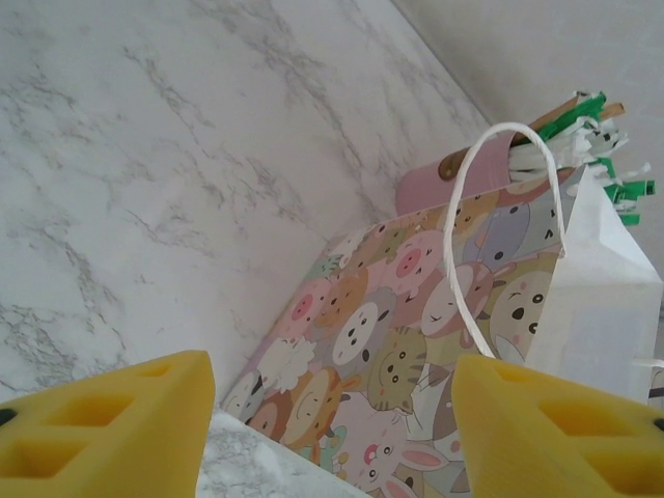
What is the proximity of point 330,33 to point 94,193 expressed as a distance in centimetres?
32.8

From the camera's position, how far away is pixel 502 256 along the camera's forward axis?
0.228m

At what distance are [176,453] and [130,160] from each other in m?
0.326

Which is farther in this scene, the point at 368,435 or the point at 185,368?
the point at 368,435

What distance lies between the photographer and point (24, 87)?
1.014 feet

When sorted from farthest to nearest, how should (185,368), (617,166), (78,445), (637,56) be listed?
(617,166)
(637,56)
(185,368)
(78,445)

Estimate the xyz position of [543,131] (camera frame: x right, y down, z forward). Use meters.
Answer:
(0.191, -0.105, 0.360)

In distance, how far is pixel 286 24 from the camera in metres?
0.451

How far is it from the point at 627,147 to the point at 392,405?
1.998 feet

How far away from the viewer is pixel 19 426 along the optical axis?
0.060 meters

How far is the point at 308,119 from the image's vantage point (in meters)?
0.453

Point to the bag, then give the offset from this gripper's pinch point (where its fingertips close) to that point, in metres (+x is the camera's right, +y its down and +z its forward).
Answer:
(395, 354), offset (0.038, 0.033, 0.145)

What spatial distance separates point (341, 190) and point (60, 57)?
28.6 cm

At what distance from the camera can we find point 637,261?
26.4 cm

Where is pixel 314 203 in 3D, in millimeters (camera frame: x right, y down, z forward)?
(-17, -48, 444)

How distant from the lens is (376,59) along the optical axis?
523mm

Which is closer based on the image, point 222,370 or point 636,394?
point 636,394

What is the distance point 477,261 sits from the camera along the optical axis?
24.1 cm
